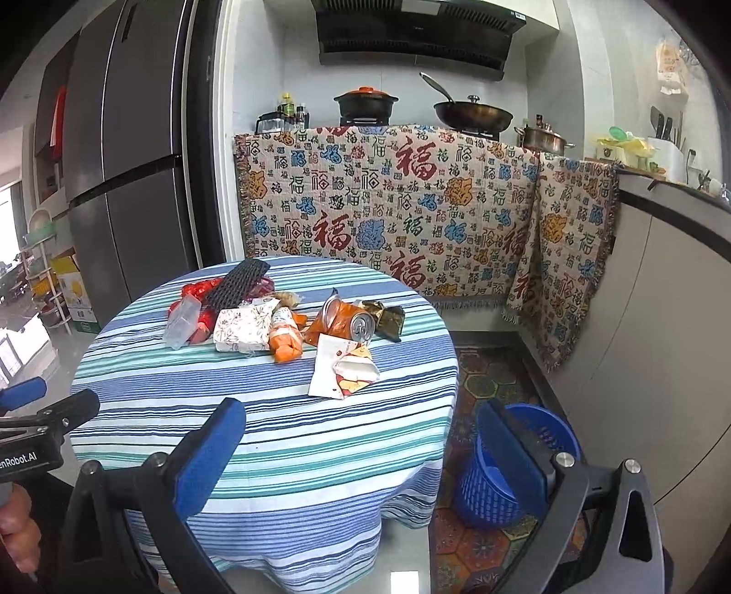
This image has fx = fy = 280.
Guess how far the blue basket located at (x=486, y=490) is from the lens.
Answer:
415 millimeters.
Guess how far the orange wrapper located at (x=284, y=340) is from the lens.
Answer:
349 millimeters.
Guess how far the cloth-draped counter located at (x=411, y=214) is from the lens.
Answer:
783 millimeters.
Guess how far the patterned rug located at (x=484, y=388) is from the lens.
Answer:
891 millimeters.
